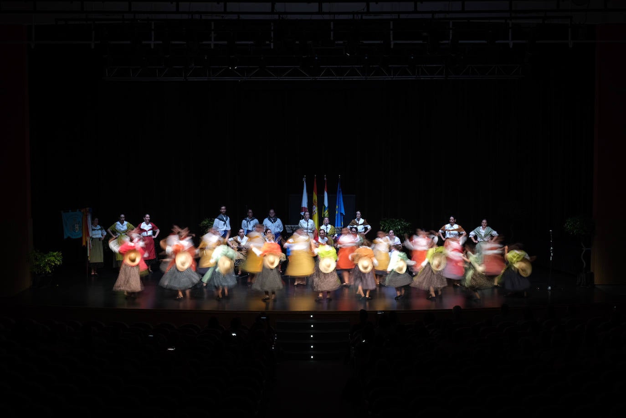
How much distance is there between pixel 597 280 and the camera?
14.1 metres

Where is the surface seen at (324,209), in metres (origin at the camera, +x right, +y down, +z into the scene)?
(0.33, 0.02, 17.34)

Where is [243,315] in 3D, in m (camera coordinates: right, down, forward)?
(-1.27, 1.95, 10.88)

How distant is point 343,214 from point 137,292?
6.78 meters

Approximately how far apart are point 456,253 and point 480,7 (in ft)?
17.9

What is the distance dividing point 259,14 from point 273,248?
18.4 feet

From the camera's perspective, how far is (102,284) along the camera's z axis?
545 inches

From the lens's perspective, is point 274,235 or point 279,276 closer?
point 279,276

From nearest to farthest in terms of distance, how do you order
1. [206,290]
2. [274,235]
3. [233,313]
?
1. [233,313]
2. [206,290]
3. [274,235]

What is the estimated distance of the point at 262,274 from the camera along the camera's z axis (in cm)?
1167

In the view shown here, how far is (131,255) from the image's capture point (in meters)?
11.9

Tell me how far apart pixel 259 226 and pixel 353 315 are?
116 inches

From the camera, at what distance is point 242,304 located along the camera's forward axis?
454 inches

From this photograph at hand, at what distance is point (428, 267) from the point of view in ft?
39.4

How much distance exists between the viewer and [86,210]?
590 inches

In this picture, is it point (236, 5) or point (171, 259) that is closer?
point (171, 259)

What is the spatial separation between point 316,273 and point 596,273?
7012 mm

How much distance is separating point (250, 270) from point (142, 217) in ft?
20.7

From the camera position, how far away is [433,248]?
39.3ft

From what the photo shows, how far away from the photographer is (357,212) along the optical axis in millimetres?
15094

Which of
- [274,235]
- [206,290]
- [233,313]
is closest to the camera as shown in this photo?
[233,313]

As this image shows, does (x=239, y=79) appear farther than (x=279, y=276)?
Yes

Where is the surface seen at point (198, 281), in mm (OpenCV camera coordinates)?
(-2337, 1479, 12109)
